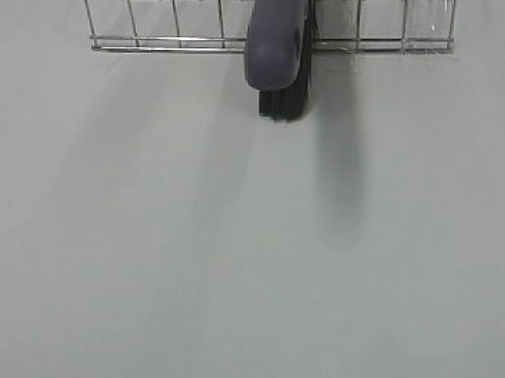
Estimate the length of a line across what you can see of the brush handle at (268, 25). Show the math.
Physical size ≈ 2.9 cm
Opposite edges: (249, 22), (303, 32)
Size in pixels = √((303 - 249)² + (32 - 22)²) = 55 px
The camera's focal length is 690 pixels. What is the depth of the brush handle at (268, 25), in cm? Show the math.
Depth = focal length × physical size / size in pixels = 690 × 2.9 / 55 = 36.4 cm
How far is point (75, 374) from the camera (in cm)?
39.4
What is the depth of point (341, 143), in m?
0.498
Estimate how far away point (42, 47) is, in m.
0.593
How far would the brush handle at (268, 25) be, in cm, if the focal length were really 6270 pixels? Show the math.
Depth = focal length × physical size / size in pixels = 6270 × 2.9 / 55 = 330.6 cm
